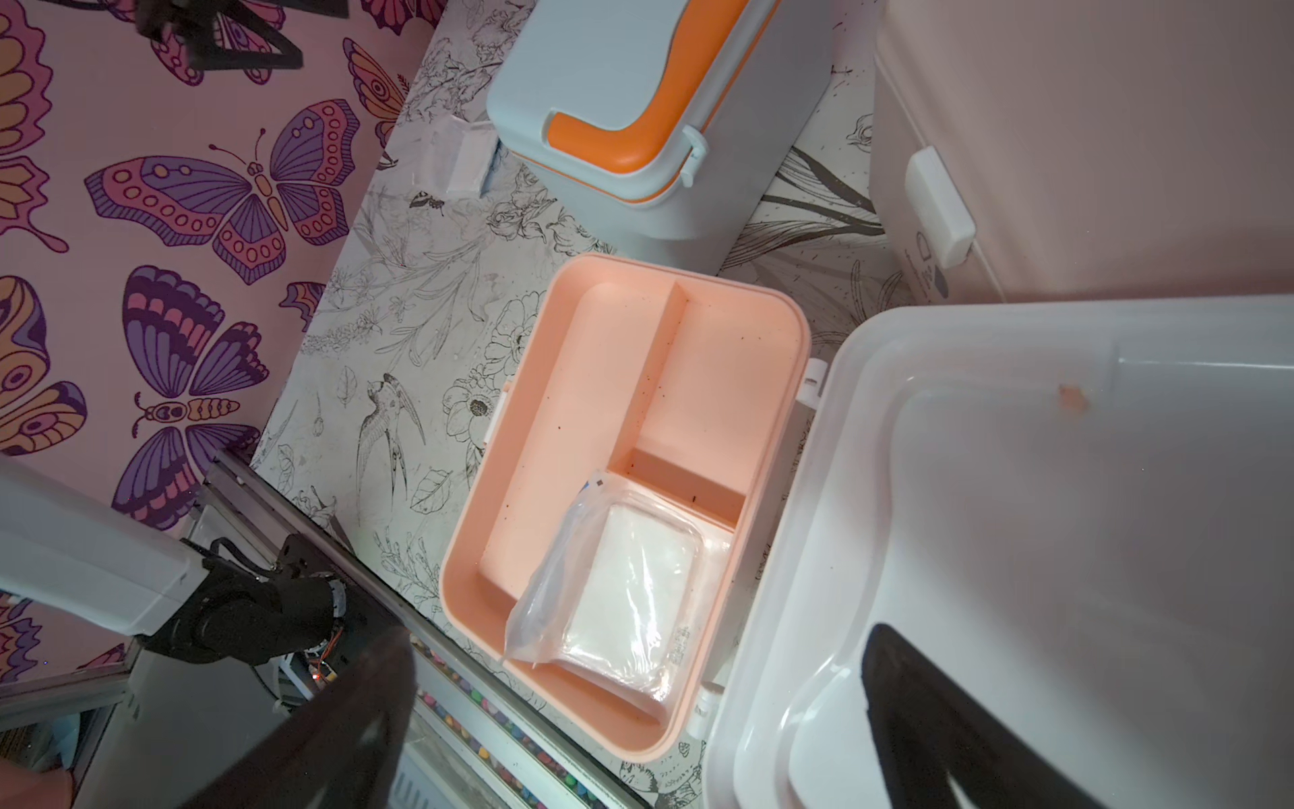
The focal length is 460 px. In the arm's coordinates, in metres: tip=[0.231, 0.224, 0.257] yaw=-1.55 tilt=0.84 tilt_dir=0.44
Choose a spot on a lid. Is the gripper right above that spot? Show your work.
Lid: pixel (950, 549)
Where the gripper would land: (751, 594)
Gap right in the picture ≈ 0.076 m
Gap up in the picture ≈ 0.019 m
Picture right, in the arm's axes = (cos(yaw), sin(yaw)) = (cos(-1.55), sin(-1.55)) = (0.021, -1.000)
Picture up, in the arm's axes = (-sin(yaw), cos(yaw)) = (1.000, 0.021)
Move = gap right × picture right + gap up × picture up = 0.076 × (0.021, -1.000) + 0.019 × (1.000, 0.021) = (0.021, -0.076) m
Goal = tip + move = (0.231, 0.224) + (0.021, -0.076) = (0.252, 0.148) m
Distance to move = √(0.021² + (-0.076)²) = 0.079 m
Lined up (within 0.02 m)? 0.079 ≥ 0.02, so no
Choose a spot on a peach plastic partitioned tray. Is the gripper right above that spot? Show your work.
Peach plastic partitioned tray: pixel (662, 363)
Where the gripper would land: (751, 594)
Gap right in the picture ≈ -0.047 m
Gap up in the picture ≈ 0.113 m
Picture right, in the arm's axes = (cos(yaw), sin(yaw)) = (cos(-1.55), sin(-1.55)) = (0.021, -1.000)
Picture up, in the arm's axes = (-sin(yaw), cos(yaw)) = (1.000, 0.021)
Move = gap right × picture right + gap up × picture up = -0.047 × (0.021, -1.000) + 0.113 × (1.000, 0.021) = (0.112, 0.049) m
Goal = tip + move = (0.231, 0.224) + (0.112, 0.049) = (0.343, 0.273) m
Distance to move = √(0.112² + 0.049²) = 0.122 m
Lined up (within 0.02 m)? 0.122 ≥ 0.02, so no
